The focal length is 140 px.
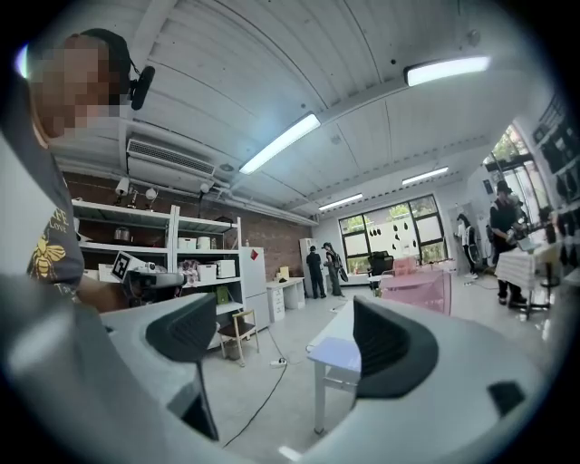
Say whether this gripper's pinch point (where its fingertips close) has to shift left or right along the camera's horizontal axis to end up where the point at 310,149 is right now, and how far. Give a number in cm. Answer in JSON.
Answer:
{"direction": "right", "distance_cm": 39.4}

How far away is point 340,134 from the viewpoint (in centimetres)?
156.6

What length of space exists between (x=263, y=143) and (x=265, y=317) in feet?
8.853

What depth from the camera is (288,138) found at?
1.226 meters

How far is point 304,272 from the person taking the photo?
410.2 cm

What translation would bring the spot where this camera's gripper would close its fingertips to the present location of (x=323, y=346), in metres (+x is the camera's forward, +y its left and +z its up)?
(0.371, -0.178, -0.441)

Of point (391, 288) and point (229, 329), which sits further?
point (229, 329)

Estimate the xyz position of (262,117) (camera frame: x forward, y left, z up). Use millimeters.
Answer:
(1270, 246, 1290)

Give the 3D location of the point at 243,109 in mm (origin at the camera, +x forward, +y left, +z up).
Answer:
(1135, 434, 1303)

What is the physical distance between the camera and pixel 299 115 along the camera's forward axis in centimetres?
128.0

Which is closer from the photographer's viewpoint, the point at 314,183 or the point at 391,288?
the point at 391,288

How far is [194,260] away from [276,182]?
1978 millimetres

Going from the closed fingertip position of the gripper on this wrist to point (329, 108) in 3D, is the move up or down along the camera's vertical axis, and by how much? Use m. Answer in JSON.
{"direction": "up", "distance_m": 1.425}

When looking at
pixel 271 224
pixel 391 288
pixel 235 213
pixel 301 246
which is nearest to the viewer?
pixel 391 288

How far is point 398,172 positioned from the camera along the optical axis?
215.8cm

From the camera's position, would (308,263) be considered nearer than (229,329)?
No

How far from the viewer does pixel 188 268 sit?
145.1 centimetres

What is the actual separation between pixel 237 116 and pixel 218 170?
3.490ft

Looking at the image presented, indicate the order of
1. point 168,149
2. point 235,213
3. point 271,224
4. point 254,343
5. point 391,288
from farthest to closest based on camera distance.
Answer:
point 271,224 > point 235,213 > point 254,343 > point 168,149 > point 391,288

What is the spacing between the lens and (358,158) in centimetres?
204.0

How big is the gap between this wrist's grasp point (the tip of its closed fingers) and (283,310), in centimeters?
284.3

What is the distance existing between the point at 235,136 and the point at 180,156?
0.736 m

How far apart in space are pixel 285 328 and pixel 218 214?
235.2cm

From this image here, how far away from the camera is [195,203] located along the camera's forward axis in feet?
6.979

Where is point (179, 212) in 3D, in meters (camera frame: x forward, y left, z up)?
(1.905, 1.693, 0.316)

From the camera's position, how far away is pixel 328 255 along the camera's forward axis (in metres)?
3.632

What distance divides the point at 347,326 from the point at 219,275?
1.570m
